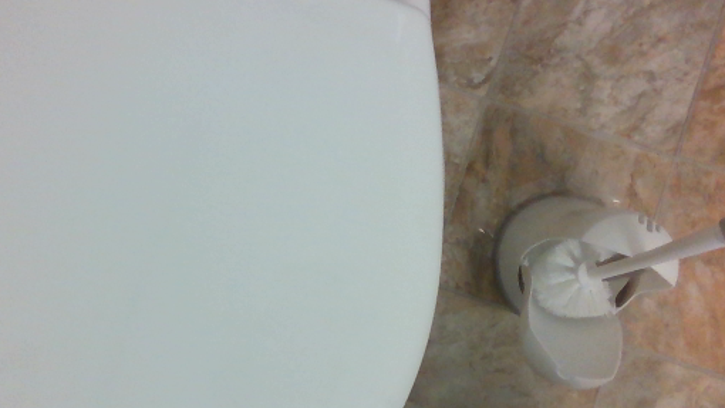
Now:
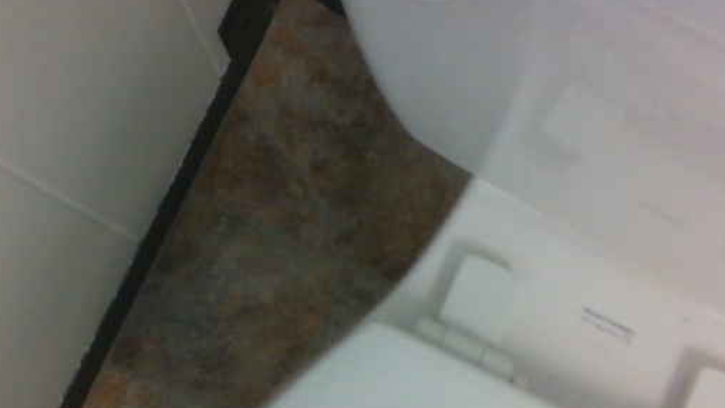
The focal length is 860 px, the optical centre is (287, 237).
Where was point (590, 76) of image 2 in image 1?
out of view
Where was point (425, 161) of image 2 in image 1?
out of view
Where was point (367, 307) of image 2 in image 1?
hidden
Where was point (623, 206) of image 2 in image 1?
out of view
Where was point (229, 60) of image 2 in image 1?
out of view
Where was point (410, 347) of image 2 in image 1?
out of view
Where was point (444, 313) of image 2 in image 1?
out of view
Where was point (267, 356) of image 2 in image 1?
hidden
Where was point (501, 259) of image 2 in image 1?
out of view
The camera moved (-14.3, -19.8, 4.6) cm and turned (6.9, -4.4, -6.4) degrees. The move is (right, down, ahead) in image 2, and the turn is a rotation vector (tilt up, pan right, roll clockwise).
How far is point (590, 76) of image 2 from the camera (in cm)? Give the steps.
In image 1: out of view, so can't triangulate
Depth ≈ 29.9 cm
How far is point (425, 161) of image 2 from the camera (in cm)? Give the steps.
In image 1: out of view, so can't triangulate
Depth ≈ 94.5 cm
